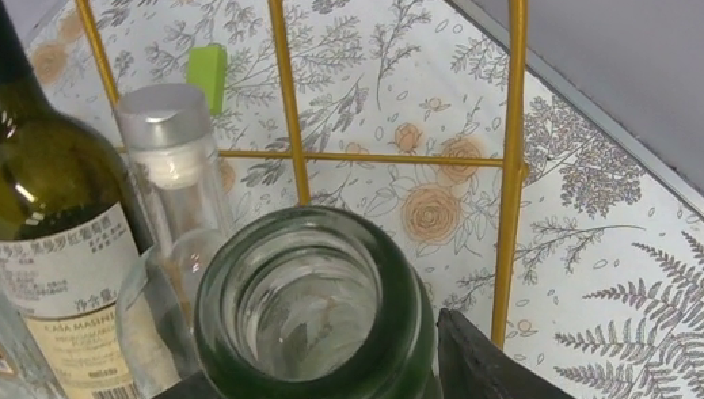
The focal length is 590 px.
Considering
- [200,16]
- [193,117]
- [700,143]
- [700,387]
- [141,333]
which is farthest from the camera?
[200,16]

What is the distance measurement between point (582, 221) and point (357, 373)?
302mm

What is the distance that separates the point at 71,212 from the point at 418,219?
209 mm

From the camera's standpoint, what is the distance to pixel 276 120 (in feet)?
1.427

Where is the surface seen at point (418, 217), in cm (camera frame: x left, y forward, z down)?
(-4.4, 38.7, 1.3)

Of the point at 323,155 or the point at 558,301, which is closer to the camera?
the point at 558,301

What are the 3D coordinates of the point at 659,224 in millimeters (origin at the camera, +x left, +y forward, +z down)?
(-184, 344, 15)

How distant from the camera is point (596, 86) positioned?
0.410 metres

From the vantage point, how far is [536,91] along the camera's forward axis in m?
0.386

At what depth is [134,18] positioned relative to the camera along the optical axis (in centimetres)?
49.6

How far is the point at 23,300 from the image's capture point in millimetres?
274

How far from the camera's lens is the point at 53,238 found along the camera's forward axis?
10.16 inches

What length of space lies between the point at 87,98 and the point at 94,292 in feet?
0.869

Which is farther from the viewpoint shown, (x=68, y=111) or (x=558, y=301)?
(x=68, y=111)

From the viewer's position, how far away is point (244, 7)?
46.7 cm

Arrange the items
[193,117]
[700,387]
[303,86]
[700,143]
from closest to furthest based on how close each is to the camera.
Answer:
[193,117]
[700,387]
[700,143]
[303,86]

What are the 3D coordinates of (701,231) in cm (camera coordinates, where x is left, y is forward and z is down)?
(-20.5, 33.7, 1.9)

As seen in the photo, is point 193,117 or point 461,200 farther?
point 461,200

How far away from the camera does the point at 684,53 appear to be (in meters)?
0.308

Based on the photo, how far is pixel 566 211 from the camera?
361mm

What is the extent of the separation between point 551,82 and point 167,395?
40.4 centimetres

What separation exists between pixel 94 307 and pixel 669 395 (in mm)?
312
